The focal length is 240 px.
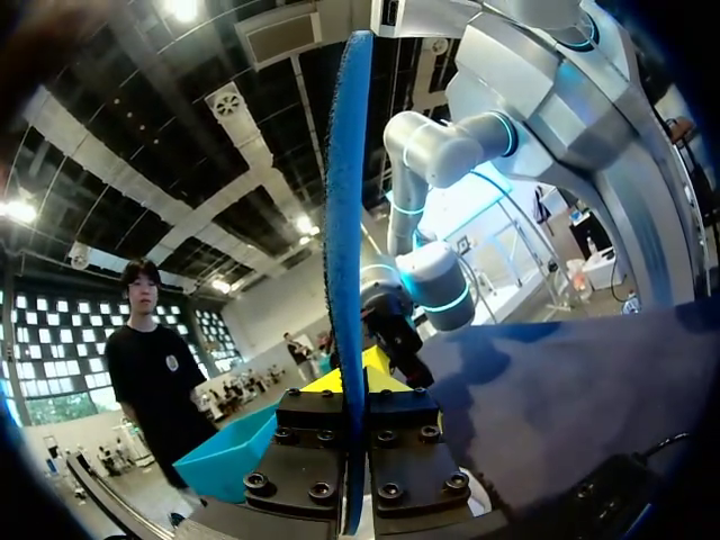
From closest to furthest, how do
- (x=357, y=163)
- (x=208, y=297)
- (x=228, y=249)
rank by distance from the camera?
(x=357, y=163) < (x=228, y=249) < (x=208, y=297)

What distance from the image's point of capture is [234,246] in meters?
6.921

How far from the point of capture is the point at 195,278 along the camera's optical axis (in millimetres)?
7112

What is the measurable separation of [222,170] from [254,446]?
6.269m

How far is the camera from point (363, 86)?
0.050 meters

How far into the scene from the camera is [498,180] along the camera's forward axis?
1.729m

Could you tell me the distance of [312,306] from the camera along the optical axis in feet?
26.032

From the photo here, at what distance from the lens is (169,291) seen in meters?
6.689

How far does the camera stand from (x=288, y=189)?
6293 mm

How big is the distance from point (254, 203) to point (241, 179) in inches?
46.10

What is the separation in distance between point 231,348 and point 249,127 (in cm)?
739.8

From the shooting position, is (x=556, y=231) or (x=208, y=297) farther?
(x=208, y=297)

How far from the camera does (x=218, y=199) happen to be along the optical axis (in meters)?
5.170

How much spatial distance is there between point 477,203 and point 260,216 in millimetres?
6572

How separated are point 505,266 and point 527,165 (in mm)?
3097

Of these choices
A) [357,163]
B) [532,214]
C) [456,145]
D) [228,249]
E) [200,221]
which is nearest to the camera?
[357,163]

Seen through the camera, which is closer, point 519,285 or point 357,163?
point 357,163

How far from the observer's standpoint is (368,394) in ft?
0.288

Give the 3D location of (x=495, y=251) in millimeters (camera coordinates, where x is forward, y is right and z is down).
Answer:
(3159, 2078, -370)

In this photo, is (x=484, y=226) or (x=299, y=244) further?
(x=299, y=244)

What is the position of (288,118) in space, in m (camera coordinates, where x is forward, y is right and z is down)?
(4.589, -1.648, -3.736)

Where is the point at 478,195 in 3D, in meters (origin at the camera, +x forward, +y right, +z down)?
(1.788, 1.044, -0.699)

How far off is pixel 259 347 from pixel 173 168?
6419mm
